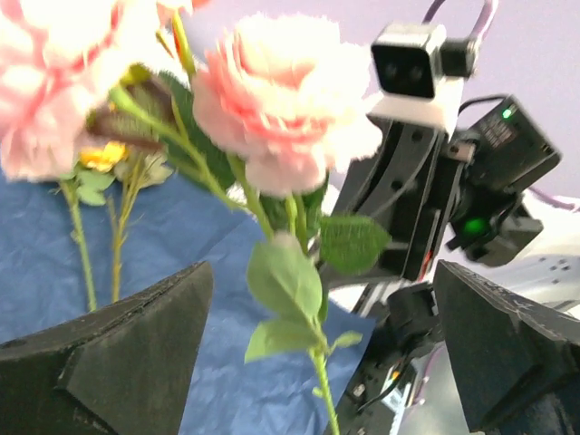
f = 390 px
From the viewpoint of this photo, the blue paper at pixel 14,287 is three hundred eighty-one millimetres away.
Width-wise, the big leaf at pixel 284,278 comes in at thirty-nine millimetres.
